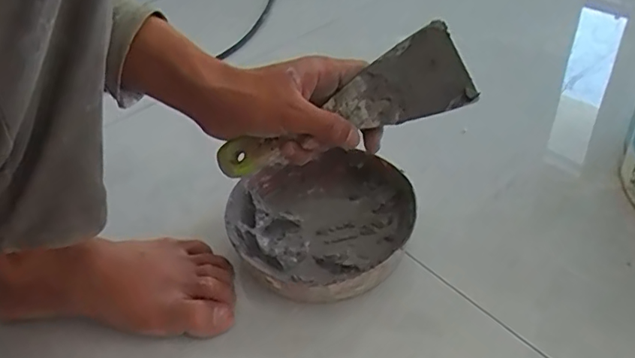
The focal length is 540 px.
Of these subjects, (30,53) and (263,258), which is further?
(263,258)

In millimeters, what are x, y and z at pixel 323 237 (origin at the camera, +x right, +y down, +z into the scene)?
(6, 55, 511)

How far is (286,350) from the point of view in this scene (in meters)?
0.428

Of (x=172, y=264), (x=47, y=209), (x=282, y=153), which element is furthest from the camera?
(x=172, y=264)

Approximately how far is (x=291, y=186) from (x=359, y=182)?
0.074 meters

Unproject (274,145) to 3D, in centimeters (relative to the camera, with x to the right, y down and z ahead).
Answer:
(-3.4, -2.6, 42.1)

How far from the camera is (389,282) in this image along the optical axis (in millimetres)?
479

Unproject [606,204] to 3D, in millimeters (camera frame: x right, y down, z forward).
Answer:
(296, 26, 555)

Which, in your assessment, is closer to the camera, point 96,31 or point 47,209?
point 96,31

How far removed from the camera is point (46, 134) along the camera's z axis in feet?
1.110

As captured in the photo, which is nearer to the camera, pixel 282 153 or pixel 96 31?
pixel 96 31

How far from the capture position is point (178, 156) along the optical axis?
64.2 centimetres

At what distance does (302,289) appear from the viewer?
45.0 centimetres

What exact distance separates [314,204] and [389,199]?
0.079 metres

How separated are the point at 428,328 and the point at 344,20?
1139 millimetres

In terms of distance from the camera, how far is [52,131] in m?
0.339

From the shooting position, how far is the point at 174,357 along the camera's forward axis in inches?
16.94

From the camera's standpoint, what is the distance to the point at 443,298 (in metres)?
0.461

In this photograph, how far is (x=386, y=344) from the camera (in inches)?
16.51

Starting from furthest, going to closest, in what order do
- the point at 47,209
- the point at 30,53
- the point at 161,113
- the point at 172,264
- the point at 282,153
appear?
the point at 161,113 → the point at 172,264 → the point at 282,153 → the point at 47,209 → the point at 30,53

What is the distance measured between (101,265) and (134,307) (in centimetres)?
4.3

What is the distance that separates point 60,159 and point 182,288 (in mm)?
155

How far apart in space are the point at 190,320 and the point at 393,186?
0.223 metres
